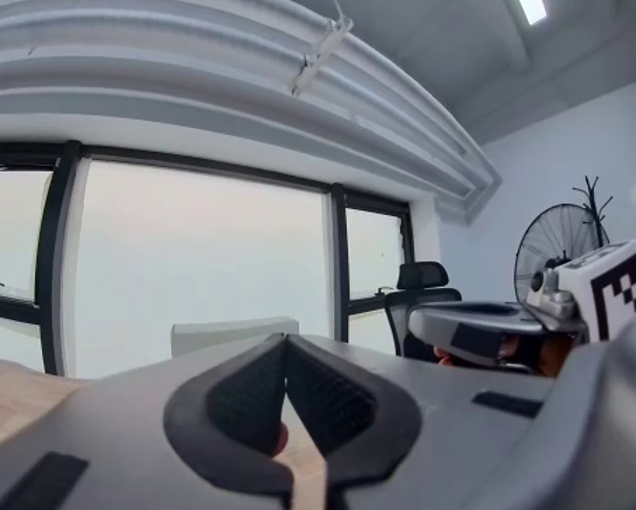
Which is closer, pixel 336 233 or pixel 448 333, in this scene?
pixel 448 333

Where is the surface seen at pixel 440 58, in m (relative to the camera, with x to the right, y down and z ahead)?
(1.428, -2.038, 1.620)

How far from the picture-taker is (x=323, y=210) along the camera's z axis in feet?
5.085

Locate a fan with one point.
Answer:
[552,249]

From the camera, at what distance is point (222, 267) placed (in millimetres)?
1119

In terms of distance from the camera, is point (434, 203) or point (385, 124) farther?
point (434, 203)

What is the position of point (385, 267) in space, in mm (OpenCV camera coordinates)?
(577, 113, 1824)

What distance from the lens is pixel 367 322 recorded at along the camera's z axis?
164.1 centimetres

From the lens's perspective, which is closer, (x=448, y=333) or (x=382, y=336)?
(x=448, y=333)

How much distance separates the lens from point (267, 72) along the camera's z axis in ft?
2.289

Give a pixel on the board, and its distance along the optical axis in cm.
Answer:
(233, 335), 34.4 cm

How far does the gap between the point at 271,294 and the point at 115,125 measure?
1.229 m

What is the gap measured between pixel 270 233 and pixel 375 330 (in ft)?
3.720

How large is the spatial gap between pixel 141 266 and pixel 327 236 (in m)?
1.194

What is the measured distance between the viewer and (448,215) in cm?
208.5

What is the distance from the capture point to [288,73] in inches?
28.60

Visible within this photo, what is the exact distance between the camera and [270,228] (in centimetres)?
130.5

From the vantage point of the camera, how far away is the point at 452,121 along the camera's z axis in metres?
1.125

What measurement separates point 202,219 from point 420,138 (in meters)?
1.517
